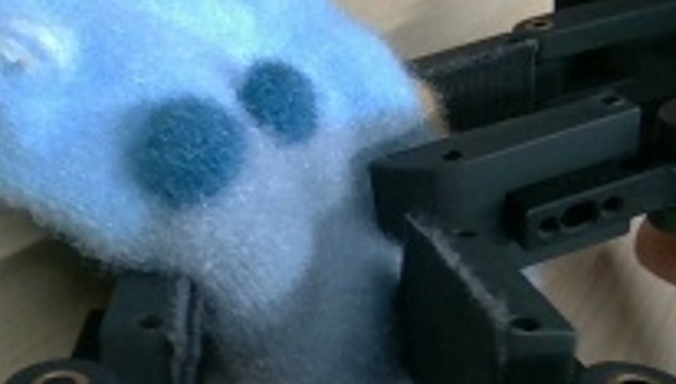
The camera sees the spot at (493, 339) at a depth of seven centimetres.
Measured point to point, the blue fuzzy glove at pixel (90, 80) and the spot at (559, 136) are six centimetres apart.
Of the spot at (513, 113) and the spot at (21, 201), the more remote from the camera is the spot at (513, 113).
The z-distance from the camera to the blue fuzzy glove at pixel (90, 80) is eight centimetres.
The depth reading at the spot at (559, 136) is ten centimetres.
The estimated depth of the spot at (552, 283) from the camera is twenty centimetres.
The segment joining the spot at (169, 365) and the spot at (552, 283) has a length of fifteen centimetres.
